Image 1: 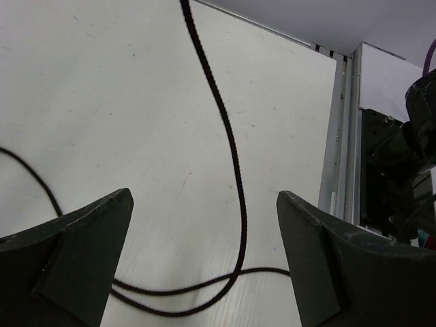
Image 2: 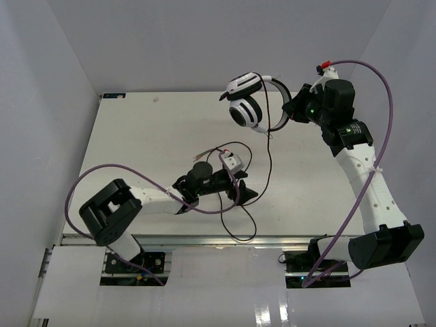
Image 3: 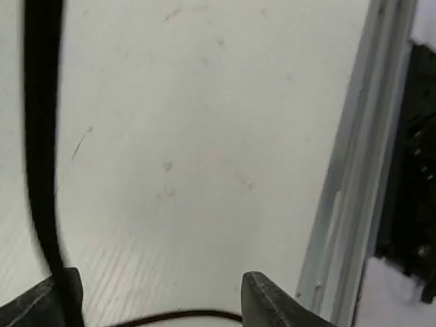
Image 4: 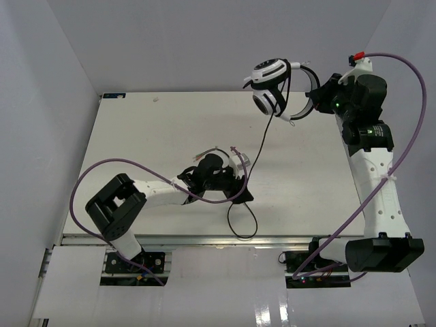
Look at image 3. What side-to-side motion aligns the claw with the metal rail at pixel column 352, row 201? right: 12.3 cm
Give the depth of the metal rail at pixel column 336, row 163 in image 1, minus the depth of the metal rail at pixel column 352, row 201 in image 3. 5.5 cm
